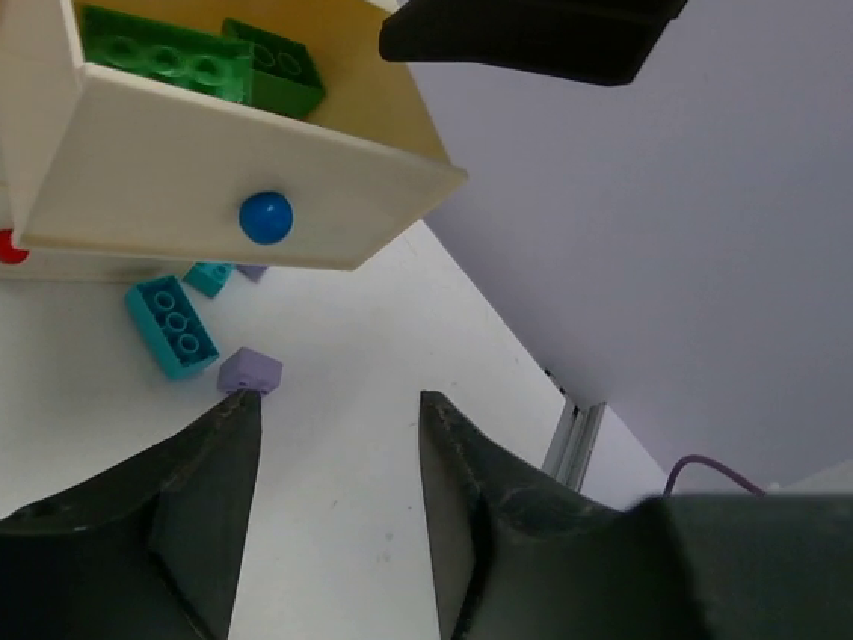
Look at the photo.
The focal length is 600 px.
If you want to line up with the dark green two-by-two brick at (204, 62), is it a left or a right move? left
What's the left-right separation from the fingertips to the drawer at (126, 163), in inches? 2.5 left
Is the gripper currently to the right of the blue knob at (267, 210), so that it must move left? Yes.
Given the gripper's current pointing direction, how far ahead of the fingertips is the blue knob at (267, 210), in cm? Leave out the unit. 8.1
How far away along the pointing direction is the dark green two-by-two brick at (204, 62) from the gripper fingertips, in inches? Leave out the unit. 5.8
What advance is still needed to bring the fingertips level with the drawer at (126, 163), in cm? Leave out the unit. 6.4
